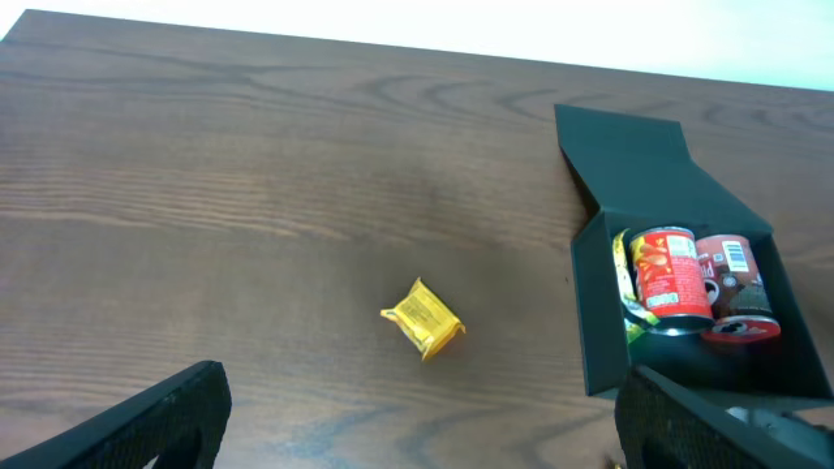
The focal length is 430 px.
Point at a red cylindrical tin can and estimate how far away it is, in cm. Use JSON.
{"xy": [665, 255], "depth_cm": 44.9}
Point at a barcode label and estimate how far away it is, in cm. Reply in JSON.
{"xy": [734, 252], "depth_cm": 45.7}
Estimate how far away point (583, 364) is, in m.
0.452
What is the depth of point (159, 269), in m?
0.454
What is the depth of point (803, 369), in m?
0.409
